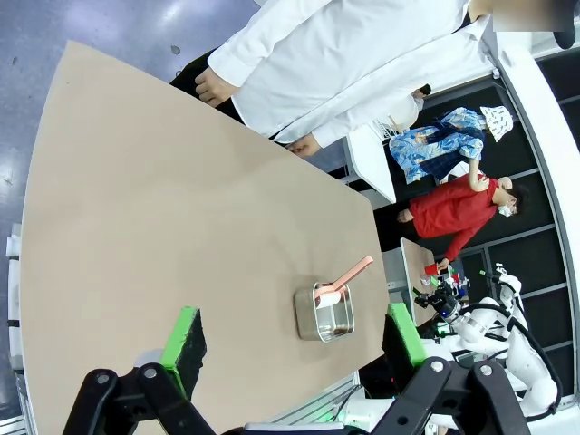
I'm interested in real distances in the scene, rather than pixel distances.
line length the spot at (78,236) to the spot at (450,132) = 214.2 cm.
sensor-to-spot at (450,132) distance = 192.3 cm.
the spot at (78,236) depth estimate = 33.7 cm.
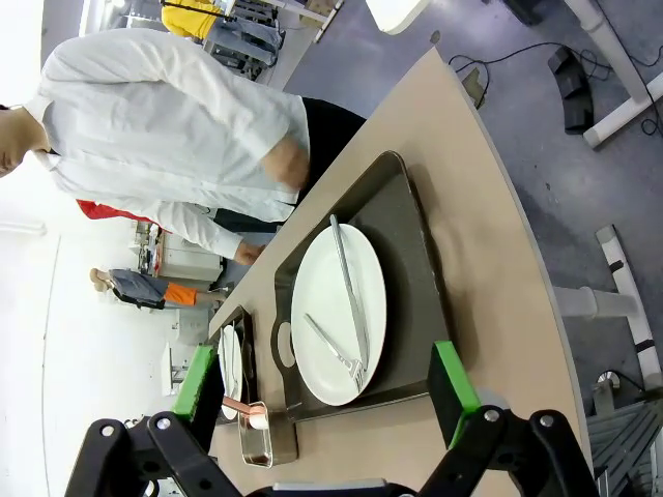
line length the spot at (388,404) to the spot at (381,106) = 40.9 cm.
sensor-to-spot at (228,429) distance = 99.8 cm.
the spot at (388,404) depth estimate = 40.0 cm.
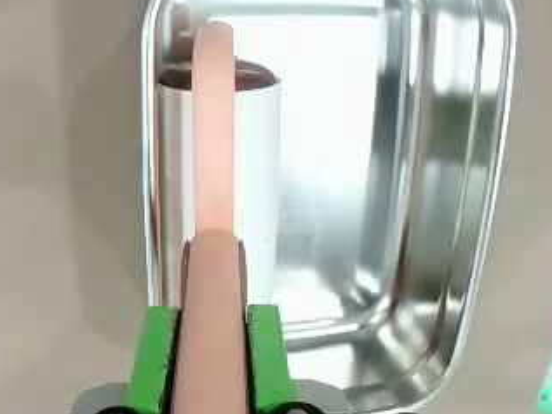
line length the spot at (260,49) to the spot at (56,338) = 15.2 cm.
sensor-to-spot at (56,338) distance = 26.4 cm.
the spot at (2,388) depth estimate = 26.7 cm.
